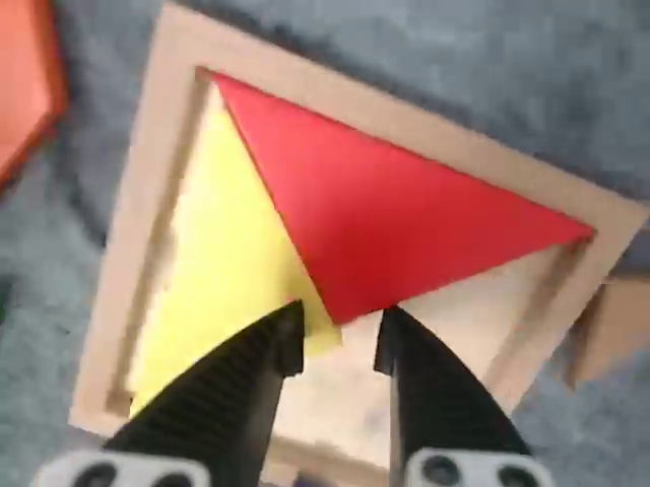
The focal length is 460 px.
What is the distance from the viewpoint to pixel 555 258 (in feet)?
0.425

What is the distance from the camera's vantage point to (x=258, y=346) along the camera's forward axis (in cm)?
10.9

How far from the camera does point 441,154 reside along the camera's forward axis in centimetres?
11.3

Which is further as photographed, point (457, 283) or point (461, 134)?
point (457, 283)

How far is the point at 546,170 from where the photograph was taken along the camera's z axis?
0.374 ft

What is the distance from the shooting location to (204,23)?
0.105 m

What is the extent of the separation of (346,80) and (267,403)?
0.253ft

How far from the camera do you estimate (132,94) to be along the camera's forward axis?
0.408ft

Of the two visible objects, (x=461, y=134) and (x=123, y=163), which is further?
(x=123, y=163)

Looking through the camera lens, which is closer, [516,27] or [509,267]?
[516,27]

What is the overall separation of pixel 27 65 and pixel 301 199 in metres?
0.073

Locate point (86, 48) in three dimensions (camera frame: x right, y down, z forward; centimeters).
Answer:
(-6.1, -5.0, 12.0)

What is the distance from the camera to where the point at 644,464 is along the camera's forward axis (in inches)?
6.40

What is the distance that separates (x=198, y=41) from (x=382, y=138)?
48 millimetres

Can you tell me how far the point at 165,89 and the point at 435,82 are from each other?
0.220 ft

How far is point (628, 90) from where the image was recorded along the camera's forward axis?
0.369ft

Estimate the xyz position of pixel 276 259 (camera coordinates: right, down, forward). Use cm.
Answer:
(-1.2, 0.6, 13.0)

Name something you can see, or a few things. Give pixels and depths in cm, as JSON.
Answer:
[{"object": "square wooden tray", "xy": [133, 233], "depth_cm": 12.6}, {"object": "large red triangle", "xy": [386, 223], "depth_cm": 12.0}, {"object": "large yellow triangle", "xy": [219, 265], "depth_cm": 13.2}]
